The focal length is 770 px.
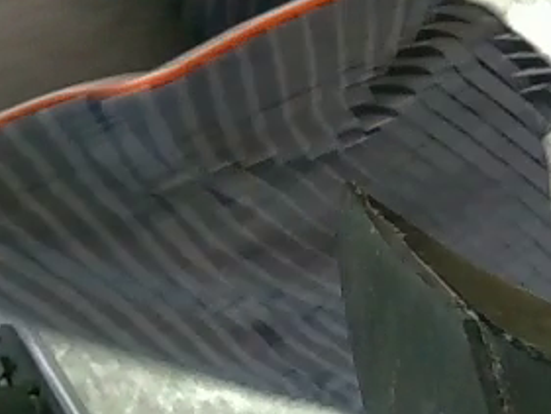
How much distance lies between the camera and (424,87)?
0.581ft

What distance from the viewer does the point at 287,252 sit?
17.3 centimetres

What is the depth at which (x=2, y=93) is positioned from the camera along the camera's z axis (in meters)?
0.156

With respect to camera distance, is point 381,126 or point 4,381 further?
point 4,381

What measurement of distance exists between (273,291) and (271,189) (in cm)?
2.6

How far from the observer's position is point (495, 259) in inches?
8.66

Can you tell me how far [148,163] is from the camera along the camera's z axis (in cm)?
14.9

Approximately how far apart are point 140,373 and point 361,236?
1.488 ft

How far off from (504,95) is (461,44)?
0.020 metres

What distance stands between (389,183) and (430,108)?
0.020m

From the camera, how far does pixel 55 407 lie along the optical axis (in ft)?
2.031

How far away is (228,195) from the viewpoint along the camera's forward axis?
0.526ft

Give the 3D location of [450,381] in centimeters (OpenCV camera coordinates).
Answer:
(1.9, 1.9, 9.2)

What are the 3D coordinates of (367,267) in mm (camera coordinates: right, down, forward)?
(15, 10, 130)

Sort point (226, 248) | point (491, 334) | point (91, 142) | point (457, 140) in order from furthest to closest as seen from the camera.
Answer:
1. point (457, 140)
2. point (226, 248)
3. point (91, 142)
4. point (491, 334)

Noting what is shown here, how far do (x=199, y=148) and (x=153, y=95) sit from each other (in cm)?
1.7

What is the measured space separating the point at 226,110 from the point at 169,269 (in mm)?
39

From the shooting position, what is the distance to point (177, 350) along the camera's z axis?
0.591 ft

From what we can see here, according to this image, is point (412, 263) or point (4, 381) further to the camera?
point (4, 381)

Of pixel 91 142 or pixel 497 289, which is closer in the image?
pixel 497 289

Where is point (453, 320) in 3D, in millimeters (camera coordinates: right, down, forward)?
(19, 12, 90)

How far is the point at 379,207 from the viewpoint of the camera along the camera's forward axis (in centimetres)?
13.6

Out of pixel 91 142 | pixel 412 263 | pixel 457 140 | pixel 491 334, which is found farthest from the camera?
pixel 457 140
